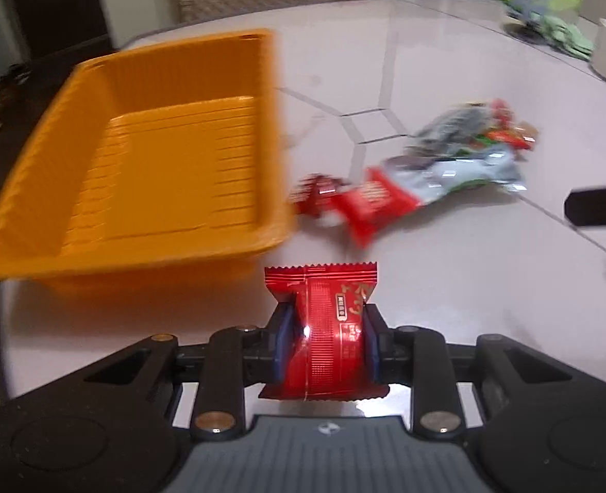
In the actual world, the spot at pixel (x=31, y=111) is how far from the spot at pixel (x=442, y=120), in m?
2.480 m

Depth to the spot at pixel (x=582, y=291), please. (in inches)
9.0 in

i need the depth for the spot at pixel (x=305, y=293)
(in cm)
15.2 cm

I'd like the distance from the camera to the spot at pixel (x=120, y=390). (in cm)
6.9 cm

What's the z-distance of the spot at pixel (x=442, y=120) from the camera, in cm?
30.0 cm

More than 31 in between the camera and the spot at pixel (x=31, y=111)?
yes

